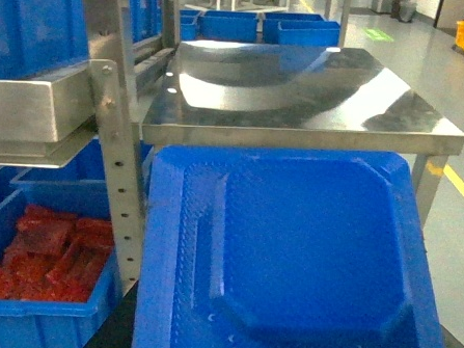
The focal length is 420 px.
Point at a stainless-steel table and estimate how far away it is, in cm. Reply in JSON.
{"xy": [304, 119], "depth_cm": 74.8}
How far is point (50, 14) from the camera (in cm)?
64.8
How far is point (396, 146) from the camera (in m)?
0.709
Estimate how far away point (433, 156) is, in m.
0.741
